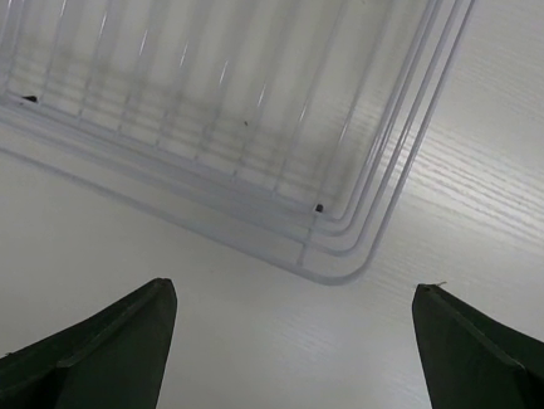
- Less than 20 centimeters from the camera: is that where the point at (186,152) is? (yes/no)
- no
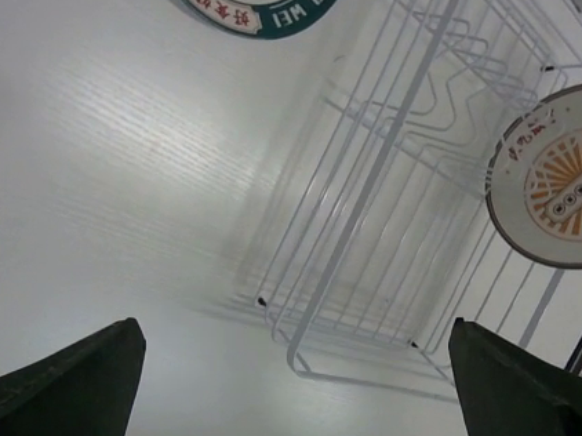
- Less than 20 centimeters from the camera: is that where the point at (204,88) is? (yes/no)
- no
